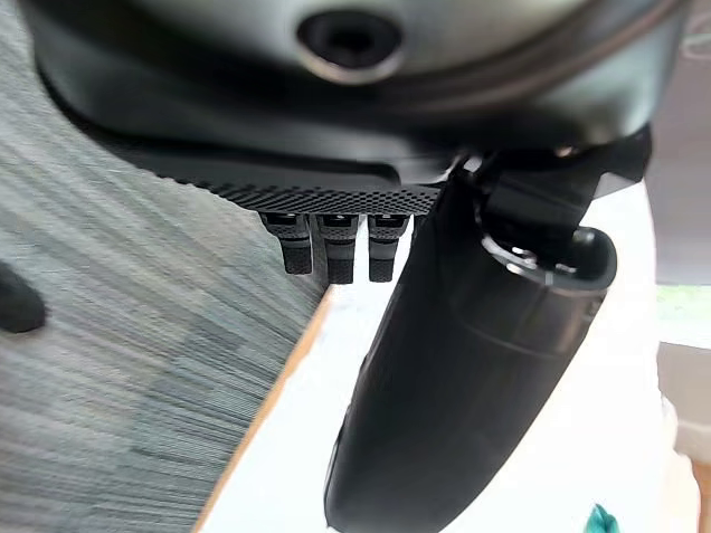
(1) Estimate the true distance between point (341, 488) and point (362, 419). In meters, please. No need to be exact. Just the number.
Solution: 0.02
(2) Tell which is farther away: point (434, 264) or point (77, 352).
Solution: point (77, 352)
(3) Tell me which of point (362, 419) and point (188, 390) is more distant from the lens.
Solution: point (188, 390)
